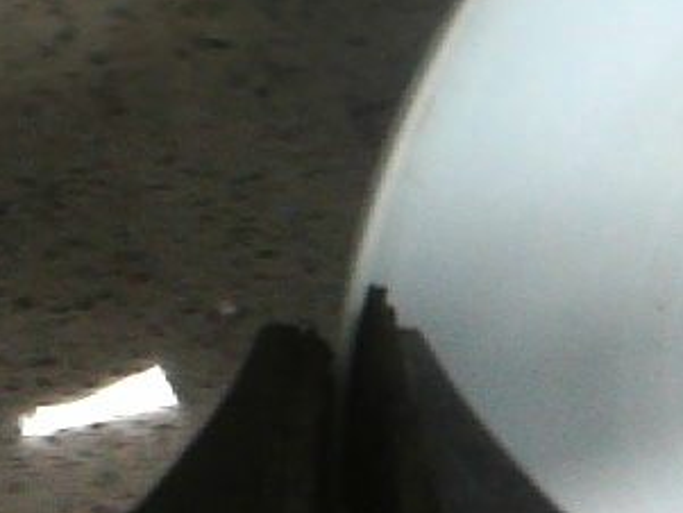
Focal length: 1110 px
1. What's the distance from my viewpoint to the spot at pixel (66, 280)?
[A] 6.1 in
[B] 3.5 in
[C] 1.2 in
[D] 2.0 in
A
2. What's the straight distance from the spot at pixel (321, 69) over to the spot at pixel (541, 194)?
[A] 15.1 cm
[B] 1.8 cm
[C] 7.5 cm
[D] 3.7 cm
D
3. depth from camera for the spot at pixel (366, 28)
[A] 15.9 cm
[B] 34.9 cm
A
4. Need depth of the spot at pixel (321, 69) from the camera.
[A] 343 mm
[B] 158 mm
B
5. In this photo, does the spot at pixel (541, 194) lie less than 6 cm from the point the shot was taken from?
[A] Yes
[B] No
B
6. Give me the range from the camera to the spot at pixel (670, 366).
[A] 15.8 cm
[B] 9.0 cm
A
